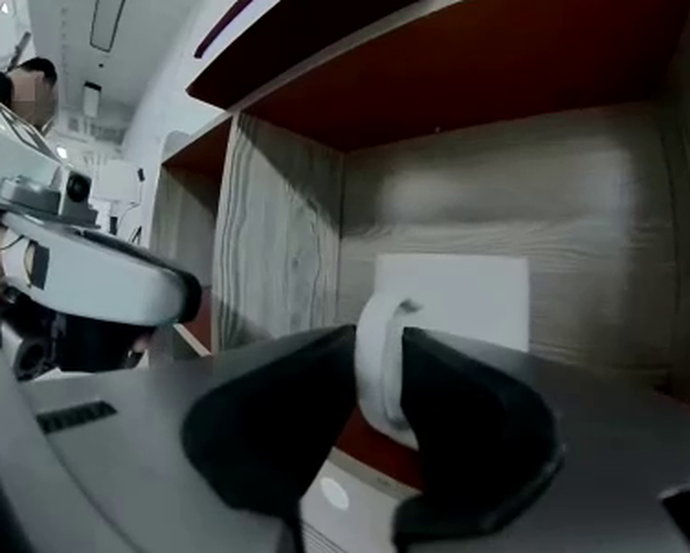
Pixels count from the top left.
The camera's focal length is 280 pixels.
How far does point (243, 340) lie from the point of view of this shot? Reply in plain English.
In camera coordinates, point (243, 340) has a depth of 24.0 centimetres.
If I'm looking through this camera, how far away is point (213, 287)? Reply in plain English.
The picture puts point (213, 287) at a depth of 22.1 centimetres.
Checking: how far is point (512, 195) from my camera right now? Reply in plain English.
The camera depth at point (512, 195) is 18.2 centimetres.
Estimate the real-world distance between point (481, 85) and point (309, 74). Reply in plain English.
The distance separating point (481, 85) and point (309, 74) is roughly 11.3 centimetres.
